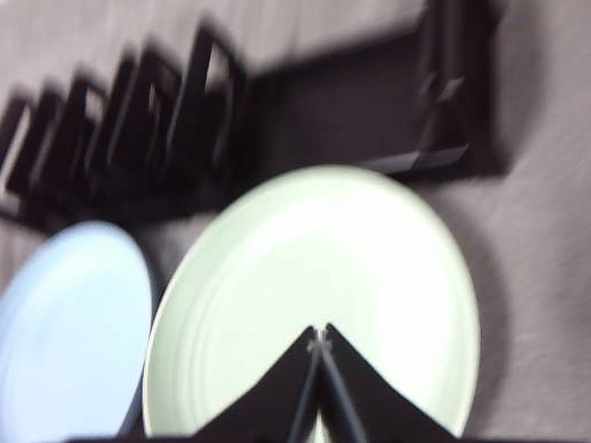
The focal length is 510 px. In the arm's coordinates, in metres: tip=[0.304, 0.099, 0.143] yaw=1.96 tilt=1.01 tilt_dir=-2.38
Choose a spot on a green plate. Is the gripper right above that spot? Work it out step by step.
Green plate: at (328, 244)
Spot straight below the gripper: (449, 421)
Offset right in the picture ≈ -0.063 m
Offset up in the picture ≈ 0.109 m
Picture right, in the arm's axes = (cos(yaw), sin(yaw)) = (cos(1.96), sin(1.96)) = (-0.379, 0.925)
Picture up, in the arm's axes = (-sin(yaw), cos(yaw)) = (-0.925, -0.379)
Move = offset right × picture right + offset up × picture up = -0.063 × (-0.379, 0.925) + 0.109 × (-0.925, -0.379) = (-0.077, -0.100) m
Goal = tip + move = (0.304, 0.099) + (-0.077, -0.100) = (0.227, -0.001) m
Distance to move = √((-0.077)² + (-0.100)²) = 0.126 m
Lined up (within 0.02 m)? 0.126 ≥ 0.02, so no
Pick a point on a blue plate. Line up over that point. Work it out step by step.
Blue plate: at (58, 365)
Spot straight below the gripper: (449, 421)
Offset right in the picture ≈ -0.303 m
Offset up in the picture ≈ 0.071 m
Picture right, in the arm's axes = (cos(yaw), sin(yaw)) = (cos(1.96), sin(1.96)) = (-0.379, 0.925)
Picture up, in the arm's axes = (-sin(yaw), cos(yaw)) = (-0.925, -0.379)
Move = offset right × picture right + offset up × picture up = -0.303 × (-0.379, 0.925) + 0.071 × (-0.925, -0.379) = (0.049, -0.307) m
Goal = tip + move = (0.304, 0.099) + (0.049, -0.307) = (0.353, -0.208) m
Distance to move = √(0.049² + (-0.307)²) = 0.311 m
Lined up to begin with (within 0.02 m)? 0.311 ≥ 0.02, so no
